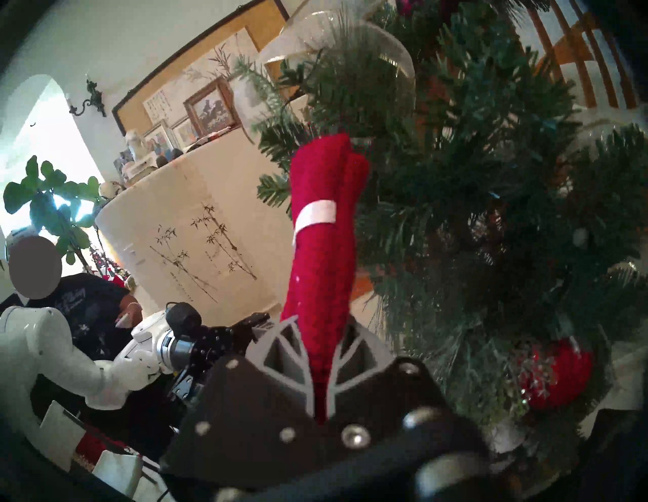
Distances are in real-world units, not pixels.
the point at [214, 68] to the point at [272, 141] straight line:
171.1 centimetres.
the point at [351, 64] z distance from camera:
21.2 centimetres.
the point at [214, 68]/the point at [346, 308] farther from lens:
The point at [214, 68].
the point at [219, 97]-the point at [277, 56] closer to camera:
The point at [277, 56].
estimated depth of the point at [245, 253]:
152.1 centimetres.
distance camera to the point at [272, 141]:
23.3 centimetres.
